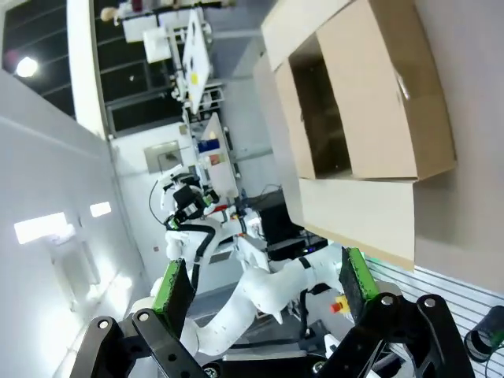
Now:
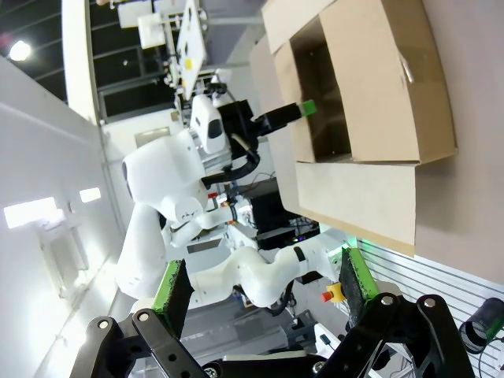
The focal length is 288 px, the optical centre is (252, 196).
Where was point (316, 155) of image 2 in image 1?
[317, 171]
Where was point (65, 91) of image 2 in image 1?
[73, 107]
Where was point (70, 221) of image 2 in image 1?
[80, 236]
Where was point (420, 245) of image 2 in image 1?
[423, 257]
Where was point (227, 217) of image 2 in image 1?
[236, 230]
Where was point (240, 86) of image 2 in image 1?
[246, 98]
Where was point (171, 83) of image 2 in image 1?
[178, 97]
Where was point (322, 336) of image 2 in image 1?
[332, 346]
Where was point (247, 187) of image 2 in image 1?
[256, 198]
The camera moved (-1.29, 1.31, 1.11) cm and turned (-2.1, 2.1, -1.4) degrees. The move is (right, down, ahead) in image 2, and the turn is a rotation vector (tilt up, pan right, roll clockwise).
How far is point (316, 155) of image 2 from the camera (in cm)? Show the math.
Match in image 1: (317, 171)
Lens distortion: small
Without the rotation = (317, 171) rotated by (2.1, -2.1, 1.4) degrees = (307, 162)
Disparity in x = 307 − 316 = -9 px, too small to triangulate
Estimated depth ≈ 64.5 cm
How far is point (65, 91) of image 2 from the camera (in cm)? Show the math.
Match in image 1: (73, 107)
Lens distortion: too large to triangulate
Estimated depth ≈ 393.7 cm
